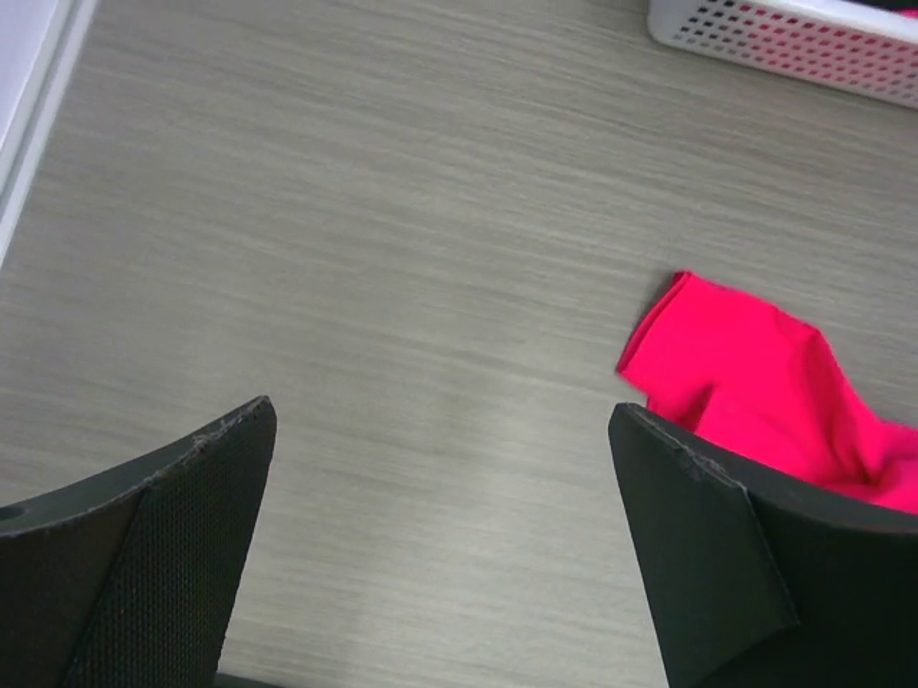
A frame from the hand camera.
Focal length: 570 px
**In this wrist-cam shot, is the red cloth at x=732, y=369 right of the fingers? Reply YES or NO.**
YES.

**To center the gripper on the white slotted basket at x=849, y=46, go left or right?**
Right.

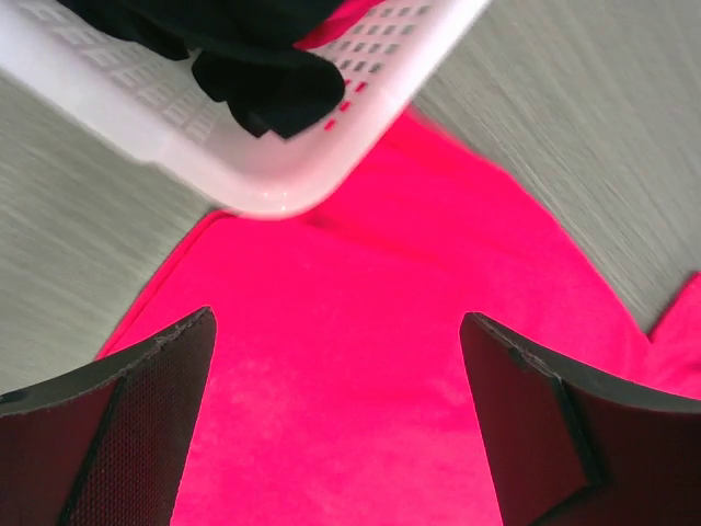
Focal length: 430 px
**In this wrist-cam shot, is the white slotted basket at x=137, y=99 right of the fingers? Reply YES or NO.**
NO.

